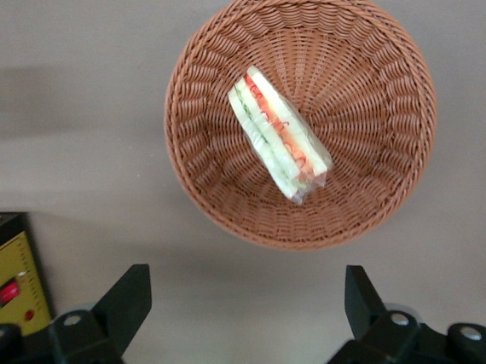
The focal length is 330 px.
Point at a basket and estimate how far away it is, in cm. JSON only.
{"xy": [374, 57], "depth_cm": 36.0}
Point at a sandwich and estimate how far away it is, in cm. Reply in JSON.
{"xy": [277, 138], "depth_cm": 31.5}
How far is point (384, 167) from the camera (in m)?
0.398
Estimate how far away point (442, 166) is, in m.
0.421
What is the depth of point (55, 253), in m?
0.484
